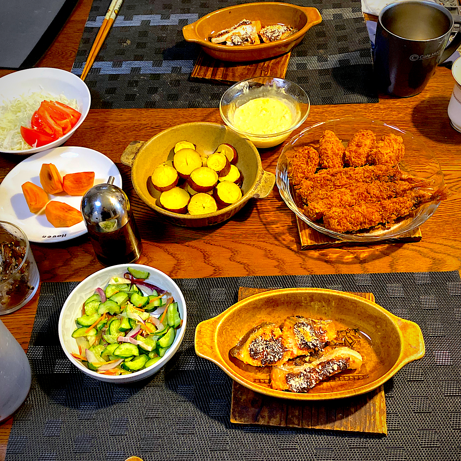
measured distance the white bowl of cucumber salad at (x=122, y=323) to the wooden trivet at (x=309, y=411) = 8.7 inches
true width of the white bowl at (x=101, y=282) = 5.6 inches
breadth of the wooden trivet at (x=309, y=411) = 6.3 inches
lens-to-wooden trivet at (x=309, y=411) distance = 26.0 inches
